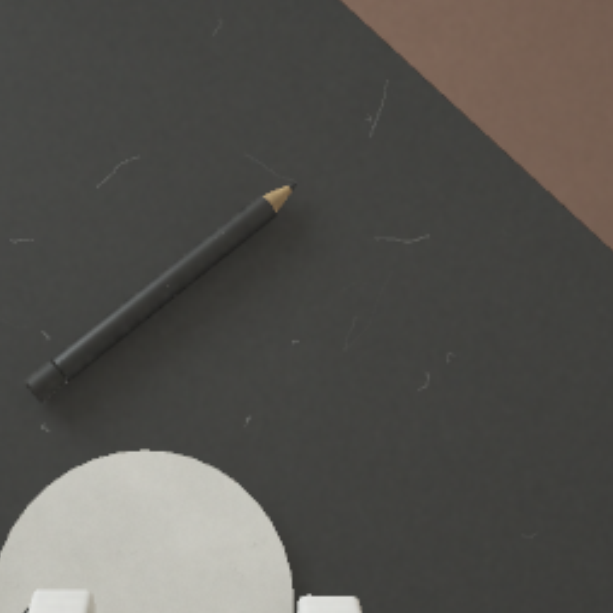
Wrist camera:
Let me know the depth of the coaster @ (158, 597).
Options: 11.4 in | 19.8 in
11.4 in
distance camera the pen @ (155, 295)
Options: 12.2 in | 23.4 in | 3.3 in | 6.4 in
12.2 in
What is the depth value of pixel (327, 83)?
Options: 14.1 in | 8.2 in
14.1 in
